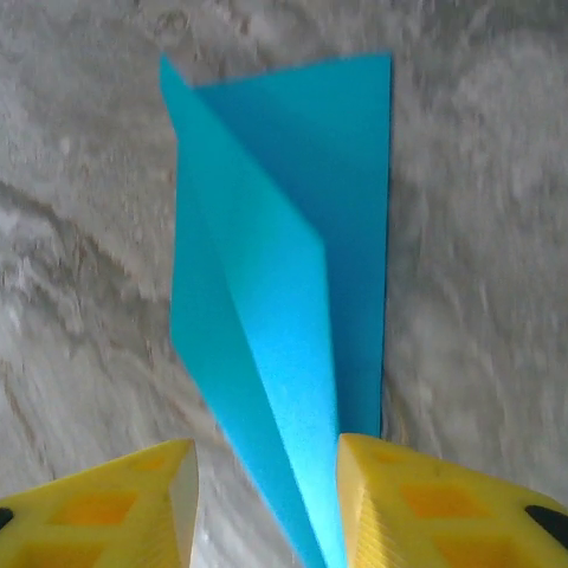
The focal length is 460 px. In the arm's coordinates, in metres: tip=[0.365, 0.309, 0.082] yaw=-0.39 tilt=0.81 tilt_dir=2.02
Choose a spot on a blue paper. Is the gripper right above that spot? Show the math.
Blue paper: pixel (278, 283)
Going straight down, the gripper lands at: (393, 406)
Error right in the image ≈ -0.021 m
Error up in the image ≈ 0.039 m
Image right, in the arm's axes = (cos(yaw), sin(yaw)) = (cos(-0.39), sin(-0.39)) = (0.925, -0.380)
Image up, in the arm's axes = (-sin(yaw), cos(yaw)) = (0.380, 0.925)
Move = error right * image right + error up * image up = -0.021 * (0.925, -0.380) + 0.039 * (0.380, 0.925) = (-0.005, 0.044) m
New position = tip + move = (0.365, 0.309) + (-0.005, 0.044) = (0.360, 0.353) m
Distance to move = sqrt((-0.005)^2 + 0.044^2) = 0.044 m
Lined up (within 0.02 m)? 0.044 >= 0.02, so no
